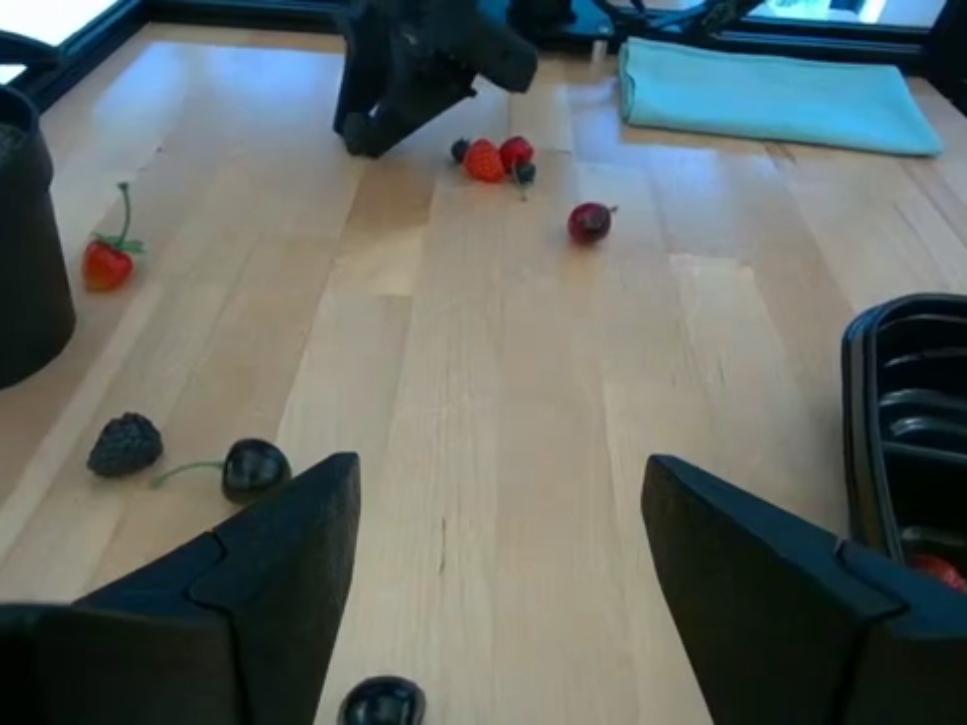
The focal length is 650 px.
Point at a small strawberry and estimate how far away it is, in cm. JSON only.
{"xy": [107, 254], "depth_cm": 32.4}
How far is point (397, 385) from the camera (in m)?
0.293
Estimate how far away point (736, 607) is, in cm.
7.7
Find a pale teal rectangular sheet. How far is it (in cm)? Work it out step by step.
Location: (730, 93)
Edges: (622, 80), (922, 113)
Span in pixels = sqrt((922 - 622)^2 + (113 - 80)^2) = 302 px
Actual span: about 23.1 cm
Distance from the camera = focal length * actual span / span in pixels = 650 * 23.1 / 302 = 49.7 cm
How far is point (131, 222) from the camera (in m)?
0.371
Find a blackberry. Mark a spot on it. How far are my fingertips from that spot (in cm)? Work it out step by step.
Where the fingertips would meet: pixel (507, 483), depth: about 11.0 cm
Blackberry: pixel (125, 452), depth: about 24.6 cm
Forward = object depth - fingertip depth = 24.6 - 11.0 = 13.6 cm
Right of the fingertips: about -13.2 cm
Down from the fingertips: about 1.2 cm
Total distance = sqrt(forward^2 + right^2 + down^2) = sqrt(13.6^2 + (-13.2)^2 + 1.2^2) = 19.0 cm
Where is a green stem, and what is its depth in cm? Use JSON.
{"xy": [206, 464], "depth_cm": 25.7}
